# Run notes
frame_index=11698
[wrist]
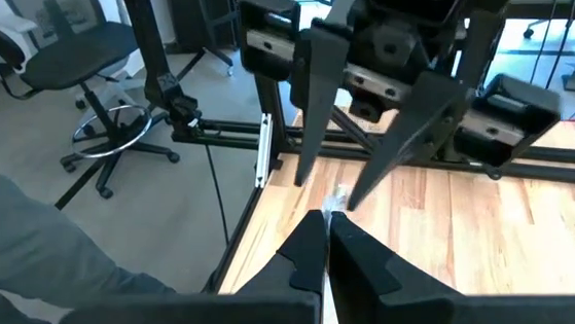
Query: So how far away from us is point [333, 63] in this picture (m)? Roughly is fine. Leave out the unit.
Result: 0.17
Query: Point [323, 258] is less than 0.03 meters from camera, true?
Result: no
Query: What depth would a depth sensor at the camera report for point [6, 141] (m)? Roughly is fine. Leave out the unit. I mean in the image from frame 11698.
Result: 2.27
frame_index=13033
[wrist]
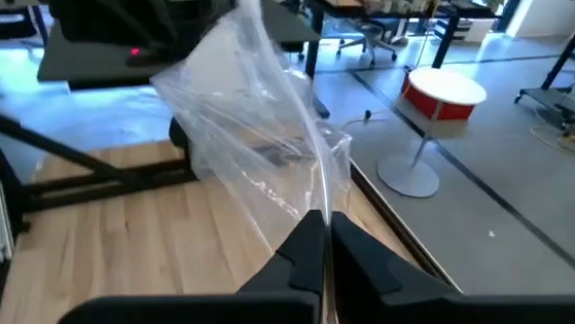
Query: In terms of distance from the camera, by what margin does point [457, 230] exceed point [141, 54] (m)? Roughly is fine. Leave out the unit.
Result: 0.82
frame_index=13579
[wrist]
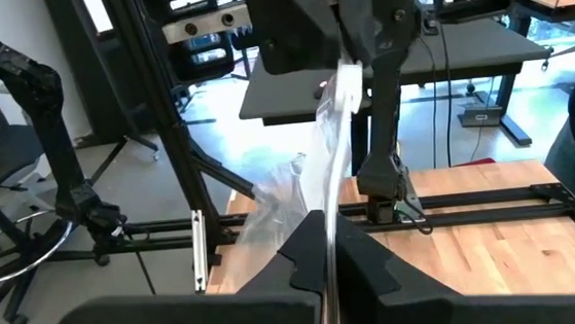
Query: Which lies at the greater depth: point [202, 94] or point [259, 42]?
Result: point [202, 94]
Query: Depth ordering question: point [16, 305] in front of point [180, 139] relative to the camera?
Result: no
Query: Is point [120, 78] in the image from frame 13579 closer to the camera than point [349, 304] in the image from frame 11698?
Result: no
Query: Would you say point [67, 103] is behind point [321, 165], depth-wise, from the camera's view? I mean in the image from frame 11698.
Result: yes
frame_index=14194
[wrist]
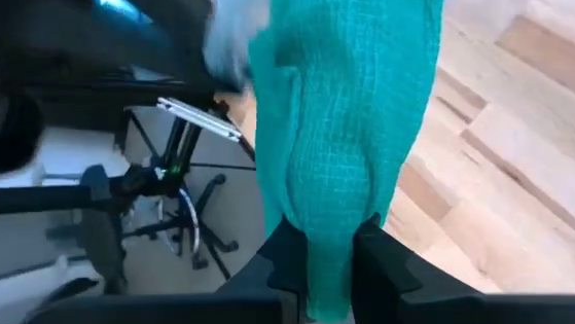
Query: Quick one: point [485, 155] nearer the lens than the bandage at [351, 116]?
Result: no
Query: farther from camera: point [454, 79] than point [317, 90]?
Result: yes
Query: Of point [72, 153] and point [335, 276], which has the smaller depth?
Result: point [335, 276]
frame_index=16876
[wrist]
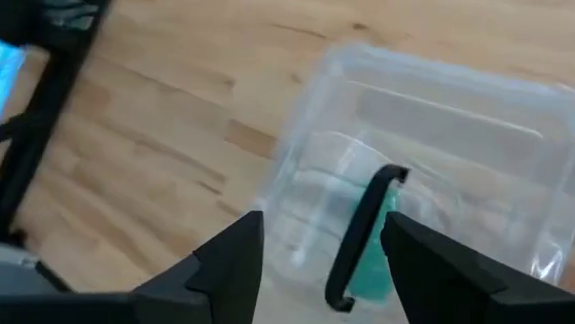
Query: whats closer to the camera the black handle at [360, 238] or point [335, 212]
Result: black handle at [360, 238]
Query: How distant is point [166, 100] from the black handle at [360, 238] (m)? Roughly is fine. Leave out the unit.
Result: 0.43
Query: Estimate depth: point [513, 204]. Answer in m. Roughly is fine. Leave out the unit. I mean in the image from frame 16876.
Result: 0.32
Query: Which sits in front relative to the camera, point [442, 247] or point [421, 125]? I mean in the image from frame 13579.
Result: point [442, 247]
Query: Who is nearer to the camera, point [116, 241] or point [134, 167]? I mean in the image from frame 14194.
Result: point [134, 167]
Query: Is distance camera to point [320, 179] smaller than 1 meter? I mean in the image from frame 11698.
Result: yes
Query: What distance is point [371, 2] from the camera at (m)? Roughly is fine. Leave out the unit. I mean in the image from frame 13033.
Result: 2.15
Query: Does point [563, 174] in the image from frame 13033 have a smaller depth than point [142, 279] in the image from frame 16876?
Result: no
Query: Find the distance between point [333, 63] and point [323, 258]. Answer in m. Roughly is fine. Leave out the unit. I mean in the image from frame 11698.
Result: 0.12
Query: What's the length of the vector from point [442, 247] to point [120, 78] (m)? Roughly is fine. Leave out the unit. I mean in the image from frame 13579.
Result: 2.53
